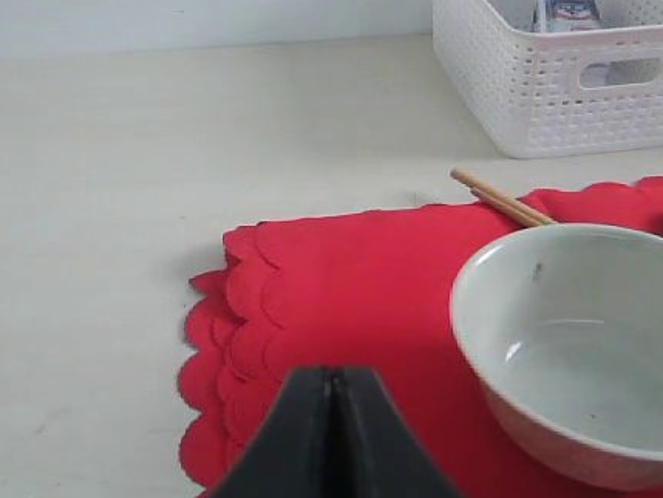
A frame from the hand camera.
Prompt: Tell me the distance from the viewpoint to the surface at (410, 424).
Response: 0.326 meters

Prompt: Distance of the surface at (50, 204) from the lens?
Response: 0.469 meters

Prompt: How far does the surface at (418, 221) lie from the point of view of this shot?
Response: 0.433 meters

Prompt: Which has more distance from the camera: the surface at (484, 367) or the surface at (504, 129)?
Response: the surface at (504, 129)

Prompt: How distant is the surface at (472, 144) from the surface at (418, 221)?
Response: 0.113 meters

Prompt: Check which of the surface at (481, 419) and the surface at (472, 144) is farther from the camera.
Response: the surface at (472, 144)

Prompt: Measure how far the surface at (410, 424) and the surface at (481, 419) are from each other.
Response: 0.030 meters

